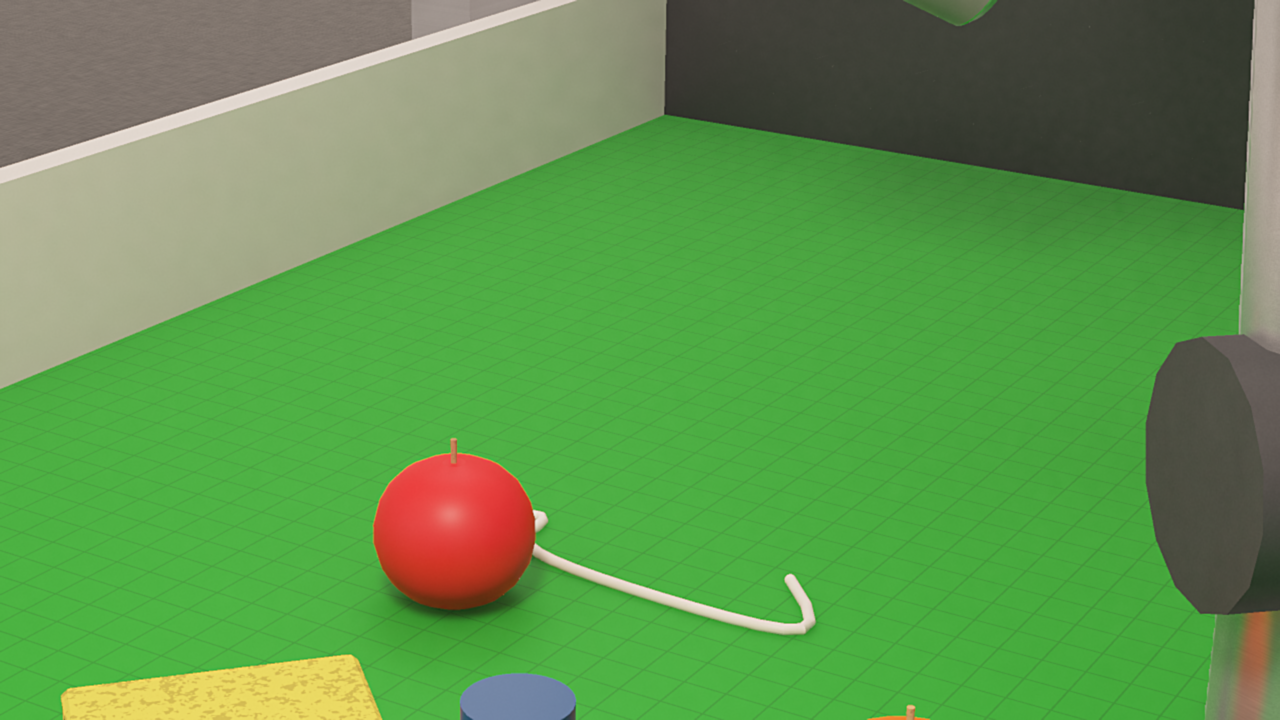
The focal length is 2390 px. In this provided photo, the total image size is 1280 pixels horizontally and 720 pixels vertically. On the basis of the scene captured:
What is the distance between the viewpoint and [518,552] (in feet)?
3.203

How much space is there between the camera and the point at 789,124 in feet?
5.626

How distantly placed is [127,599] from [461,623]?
142mm

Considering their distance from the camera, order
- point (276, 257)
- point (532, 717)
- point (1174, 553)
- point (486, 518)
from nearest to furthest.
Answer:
point (532, 717)
point (1174, 553)
point (486, 518)
point (276, 257)

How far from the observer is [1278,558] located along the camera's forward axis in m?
0.705

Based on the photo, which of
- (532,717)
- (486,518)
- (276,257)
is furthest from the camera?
(276,257)

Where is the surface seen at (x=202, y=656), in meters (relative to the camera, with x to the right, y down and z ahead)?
(-0.174, 0.118, 0.953)

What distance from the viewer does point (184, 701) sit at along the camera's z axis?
835mm

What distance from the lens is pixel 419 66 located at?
58.57 inches

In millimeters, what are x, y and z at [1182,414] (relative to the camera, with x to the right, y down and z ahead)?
(170, 17, 749)

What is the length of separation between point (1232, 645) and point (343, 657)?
31.6cm

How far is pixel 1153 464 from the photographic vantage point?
0.773 metres

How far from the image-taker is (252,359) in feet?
4.167

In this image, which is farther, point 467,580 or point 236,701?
point 467,580

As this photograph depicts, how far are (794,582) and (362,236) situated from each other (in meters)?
0.541

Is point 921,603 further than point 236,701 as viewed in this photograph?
Yes

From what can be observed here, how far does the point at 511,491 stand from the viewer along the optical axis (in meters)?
0.980

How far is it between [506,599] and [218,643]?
0.122 metres

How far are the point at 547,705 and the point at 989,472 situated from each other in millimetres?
559

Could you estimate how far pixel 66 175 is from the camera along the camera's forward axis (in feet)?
4.055

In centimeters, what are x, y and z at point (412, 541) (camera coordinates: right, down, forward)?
(-9.2, 7.3, 96.4)

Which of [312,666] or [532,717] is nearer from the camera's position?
[532,717]

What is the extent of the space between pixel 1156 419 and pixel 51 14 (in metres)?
5.418
